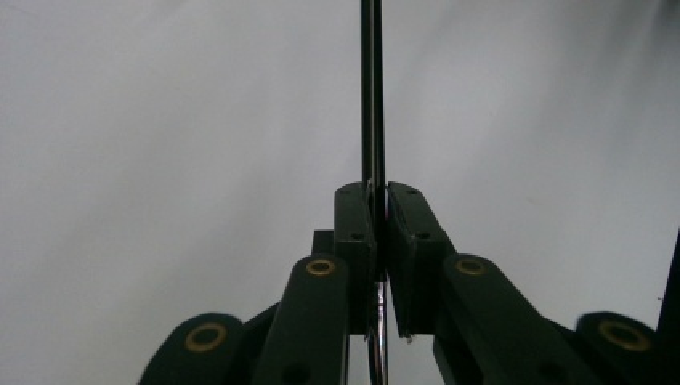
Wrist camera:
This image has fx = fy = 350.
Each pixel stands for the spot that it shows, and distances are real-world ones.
The spot at pixel (278, 231) lies at a distance from the spot at pixel (635, 292) of about 6.8in.
A string stretched from the spot at pixel (486, 117) to the spot at pixel (279, 53) would measure 4.8in.
Measured from the camera, the spot at pixel (486, 117) is 7.6in away.
Along the camera's viewing axis, the spot at pixel (279, 53) is 7.9in out.
The camera is separated from the spot at pixel (278, 231) by 6.4in.
